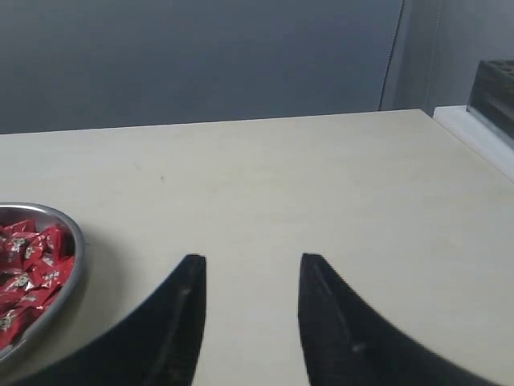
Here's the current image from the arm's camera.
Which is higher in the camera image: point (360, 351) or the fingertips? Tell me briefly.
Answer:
The fingertips are higher in the camera image.
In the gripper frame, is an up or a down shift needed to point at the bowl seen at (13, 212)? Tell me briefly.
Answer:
The gripper should go down.
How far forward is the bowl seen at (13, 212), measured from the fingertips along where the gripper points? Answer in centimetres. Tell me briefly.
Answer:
About 28.2 cm along the axis.
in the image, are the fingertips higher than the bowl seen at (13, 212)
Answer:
No.
